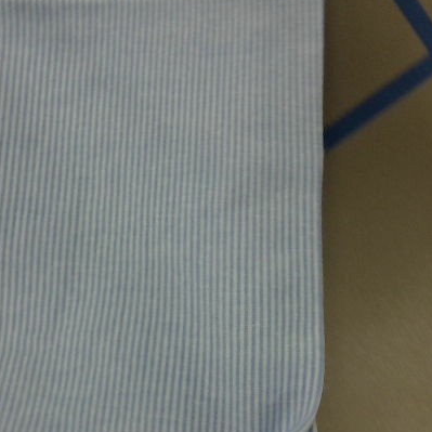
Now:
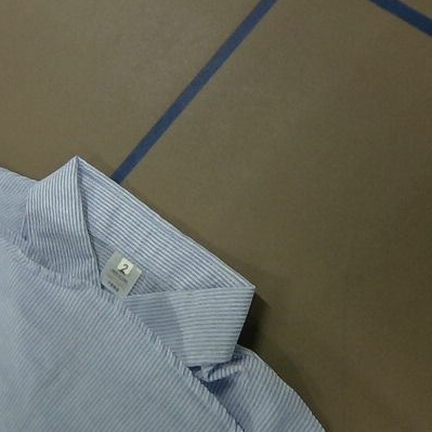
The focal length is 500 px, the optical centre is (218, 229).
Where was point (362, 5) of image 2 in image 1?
out of view
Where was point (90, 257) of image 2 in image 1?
out of view
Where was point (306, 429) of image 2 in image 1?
out of view
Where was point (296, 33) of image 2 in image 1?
out of view
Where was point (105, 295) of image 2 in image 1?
out of view
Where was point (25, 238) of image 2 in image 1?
out of view
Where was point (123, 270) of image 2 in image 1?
out of view
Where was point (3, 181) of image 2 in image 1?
out of view
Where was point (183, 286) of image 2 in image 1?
out of view
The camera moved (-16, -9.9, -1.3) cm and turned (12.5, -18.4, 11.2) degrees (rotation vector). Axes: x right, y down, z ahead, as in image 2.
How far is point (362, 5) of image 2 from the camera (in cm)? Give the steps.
In image 1: out of view, so can't triangulate
Depth ≈ 33.3 cm
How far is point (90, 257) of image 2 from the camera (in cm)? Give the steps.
In image 1: out of view, so can't triangulate
Depth ≈ 34.5 cm
